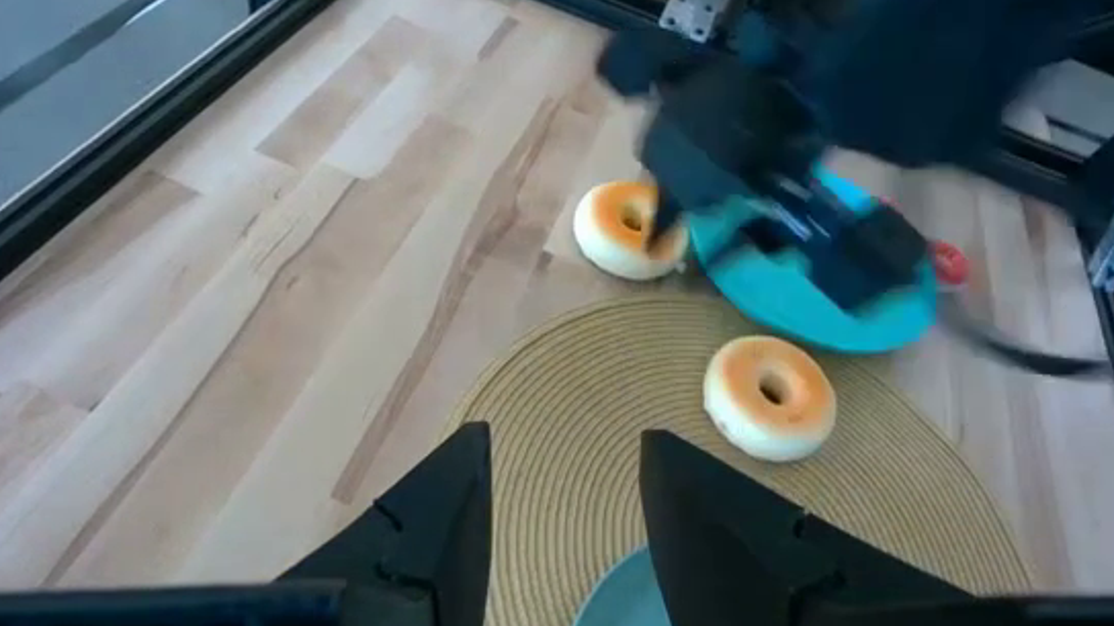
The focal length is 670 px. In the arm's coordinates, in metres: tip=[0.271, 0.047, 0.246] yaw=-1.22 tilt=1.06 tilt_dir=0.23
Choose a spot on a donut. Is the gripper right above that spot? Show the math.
Donut: pixel (770, 401)
Going straight down, the gripper lands: below the image
Gap right in the image ≈ 0.200 m
Gap up in the image ≈ 0.185 m
Image right, in the arm's axes = (cos(yaw), sin(yaw)) = (cos(-1.22), sin(-1.22)) = (0.344, -0.939)
Image up, in the arm's axes = (-sin(yaw), cos(yaw)) = (0.939, 0.344)
Move = gap right × image right + gap up × image up = 0.200 × (0.344, -0.939) + 0.185 × (0.939, 0.344) = (0.243, -0.124) m
Goal = tip + move = (0.271, 0.047) + (0.243, -0.124) = (0.514, -0.077) m
Distance to move = √(0.243² + (-0.124)²) = 0.273 m
Lined up (within 0.02 m)? 0.273 ≥ 0.02, so no
